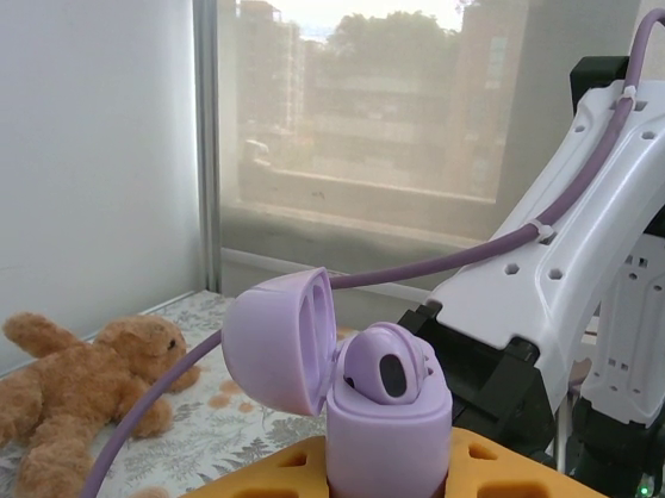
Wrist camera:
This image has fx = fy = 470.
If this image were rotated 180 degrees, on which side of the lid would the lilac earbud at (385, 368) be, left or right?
left

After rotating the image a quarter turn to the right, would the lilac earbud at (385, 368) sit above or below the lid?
below

